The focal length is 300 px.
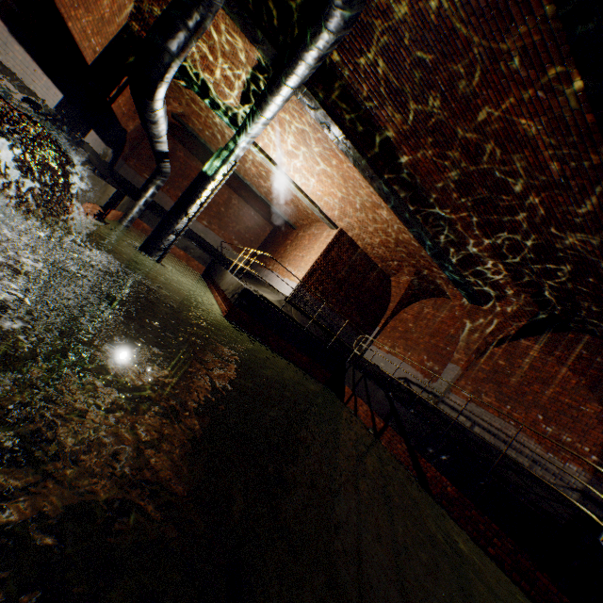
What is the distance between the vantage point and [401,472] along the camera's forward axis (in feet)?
25.6

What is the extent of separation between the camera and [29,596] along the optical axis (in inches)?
171

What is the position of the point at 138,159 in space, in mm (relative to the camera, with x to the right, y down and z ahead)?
(-9810, -8510, 18094)

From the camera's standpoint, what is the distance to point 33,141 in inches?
164

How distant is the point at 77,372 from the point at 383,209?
35.0 feet

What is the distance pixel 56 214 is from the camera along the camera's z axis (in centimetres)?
670

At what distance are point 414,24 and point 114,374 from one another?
38.3 ft

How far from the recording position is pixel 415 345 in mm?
12766

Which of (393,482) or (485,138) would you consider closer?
(485,138)

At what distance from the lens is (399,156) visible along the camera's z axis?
6988 mm

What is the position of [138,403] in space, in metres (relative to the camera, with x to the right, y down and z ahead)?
(-4.82, 3.02, 8.90)

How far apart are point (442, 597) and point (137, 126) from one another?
2053cm

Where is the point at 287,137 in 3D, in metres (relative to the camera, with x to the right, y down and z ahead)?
(-0.45, -5.41, 9.91)

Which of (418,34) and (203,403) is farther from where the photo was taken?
(203,403)

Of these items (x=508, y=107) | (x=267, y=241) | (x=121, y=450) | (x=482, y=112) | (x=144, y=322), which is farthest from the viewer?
(x=267, y=241)

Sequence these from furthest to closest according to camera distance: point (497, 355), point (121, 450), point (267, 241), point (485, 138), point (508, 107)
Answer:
point (267, 241), point (497, 355), point (121, 450), point (485, 138), point (508, 107)

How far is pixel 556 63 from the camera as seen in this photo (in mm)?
3633

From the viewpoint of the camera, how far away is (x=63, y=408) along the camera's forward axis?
7.46m

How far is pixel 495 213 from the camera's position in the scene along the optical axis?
6.82 metres

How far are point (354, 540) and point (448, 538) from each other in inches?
97.7

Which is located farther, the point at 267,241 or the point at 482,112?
the point at 267,241

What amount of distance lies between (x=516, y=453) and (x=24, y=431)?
38.7 feet

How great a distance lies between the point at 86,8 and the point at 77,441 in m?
9.94
